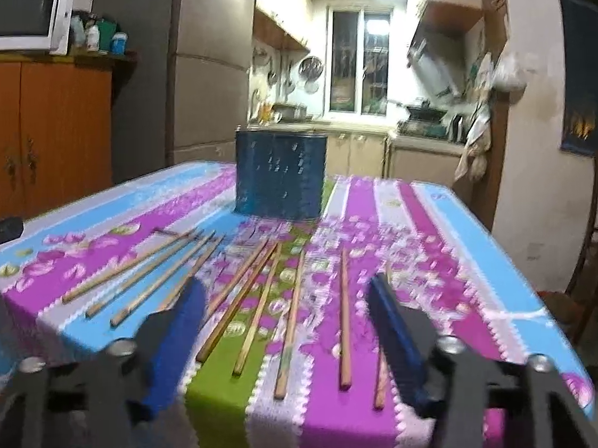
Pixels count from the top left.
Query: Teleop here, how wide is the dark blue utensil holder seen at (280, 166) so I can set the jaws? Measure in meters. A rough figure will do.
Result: Approximately 0.14 meters.
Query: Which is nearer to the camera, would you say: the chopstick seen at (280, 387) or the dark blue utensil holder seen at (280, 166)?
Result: The chopstick.
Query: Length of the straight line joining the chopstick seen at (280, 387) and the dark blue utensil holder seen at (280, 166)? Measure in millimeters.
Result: Approximately 350 millimeters.
